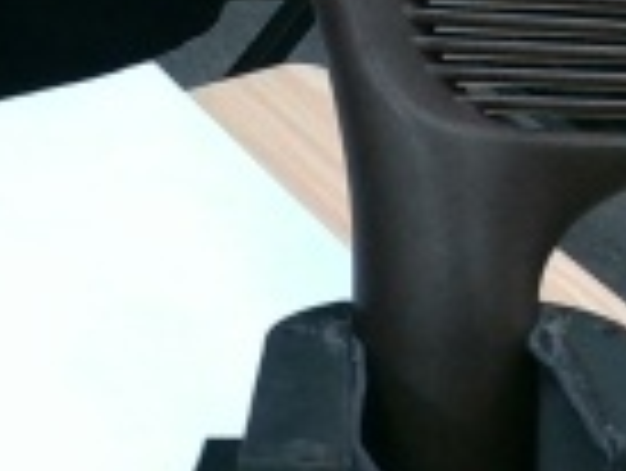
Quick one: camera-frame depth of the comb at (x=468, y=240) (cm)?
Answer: Close to 9.1 cm.
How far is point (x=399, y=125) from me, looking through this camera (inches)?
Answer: It's 3.6 in away.
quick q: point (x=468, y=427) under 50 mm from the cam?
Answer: nope
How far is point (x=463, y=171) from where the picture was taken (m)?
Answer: Roughly 0.090 m.
